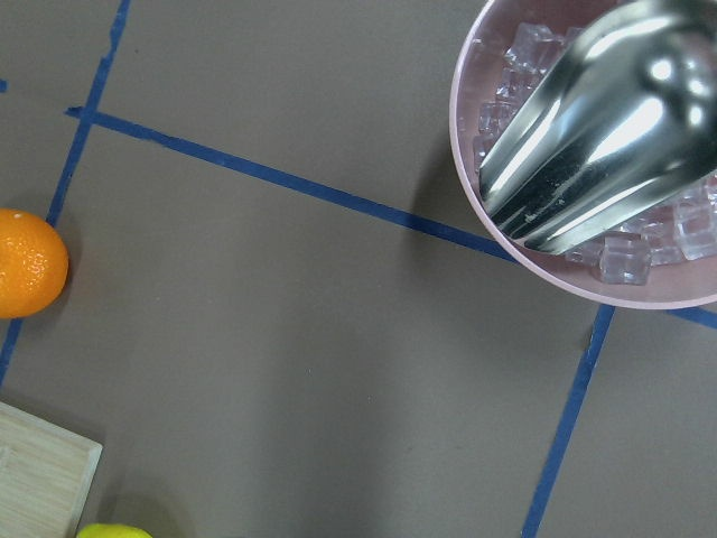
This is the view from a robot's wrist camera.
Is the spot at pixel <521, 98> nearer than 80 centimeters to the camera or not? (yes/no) Yes.
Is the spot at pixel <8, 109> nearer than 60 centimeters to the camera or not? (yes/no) Yes.
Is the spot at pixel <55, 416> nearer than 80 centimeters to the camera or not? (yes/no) Yes.
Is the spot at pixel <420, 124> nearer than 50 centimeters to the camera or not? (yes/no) Yes.
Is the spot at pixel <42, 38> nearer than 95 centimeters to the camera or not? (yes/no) Yes.
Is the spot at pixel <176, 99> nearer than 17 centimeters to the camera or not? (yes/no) No.
